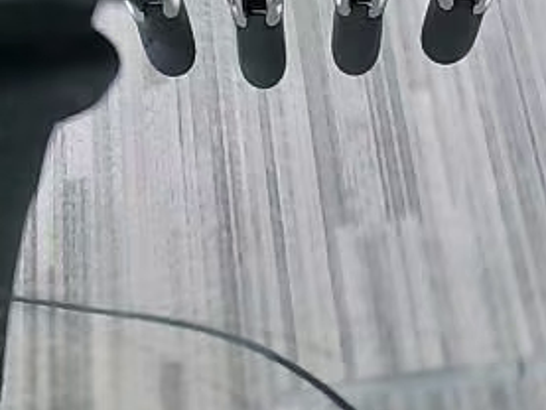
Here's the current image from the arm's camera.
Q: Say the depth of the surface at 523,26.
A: Its depth is about 0.647 m.
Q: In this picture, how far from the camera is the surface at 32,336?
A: Depth: 0.638 m.
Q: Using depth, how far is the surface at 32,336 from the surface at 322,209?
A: My estimate is 0.330 m.
